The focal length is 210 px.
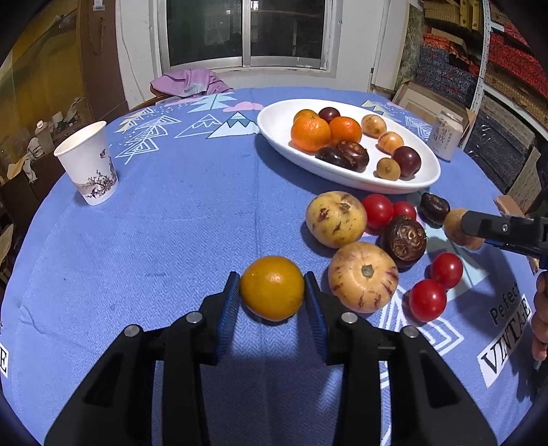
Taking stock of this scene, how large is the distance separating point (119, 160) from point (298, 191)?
274mm

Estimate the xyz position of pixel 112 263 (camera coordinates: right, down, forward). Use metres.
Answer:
(-0.132, 0.031, 0.137)

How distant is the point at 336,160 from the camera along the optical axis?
171 mm

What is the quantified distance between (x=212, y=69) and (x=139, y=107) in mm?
582

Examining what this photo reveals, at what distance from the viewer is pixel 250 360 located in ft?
0.337

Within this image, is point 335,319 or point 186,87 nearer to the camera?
point 335,319

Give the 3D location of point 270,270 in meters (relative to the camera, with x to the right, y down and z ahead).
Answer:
(0.000, 0.023, 0.105)

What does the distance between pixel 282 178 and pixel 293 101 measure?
18.0 centimetres

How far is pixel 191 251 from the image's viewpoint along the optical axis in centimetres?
15.1

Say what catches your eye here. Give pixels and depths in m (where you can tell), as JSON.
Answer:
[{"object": "blue tablecloth", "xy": [171, 240], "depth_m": 0.157}, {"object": "white oval plate", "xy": [274, 120], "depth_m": 0.268}, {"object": "paper cup", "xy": [87, 163]}, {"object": "yellow-orange fruit", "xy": [272, 288], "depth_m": 0.101}, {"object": "dark brown fruit", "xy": [404, 242], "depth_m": 0.133}]

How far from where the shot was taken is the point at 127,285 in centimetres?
12.7

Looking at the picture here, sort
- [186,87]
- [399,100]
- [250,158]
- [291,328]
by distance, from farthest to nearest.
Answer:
[399,100] > [186,87] > [250,158] > [291,328]

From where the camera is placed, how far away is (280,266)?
107 mm

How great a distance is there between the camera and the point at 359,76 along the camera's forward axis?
1.102m

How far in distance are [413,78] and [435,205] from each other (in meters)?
1.670

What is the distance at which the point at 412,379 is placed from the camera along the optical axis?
41 mm

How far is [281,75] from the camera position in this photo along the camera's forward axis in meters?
1.082
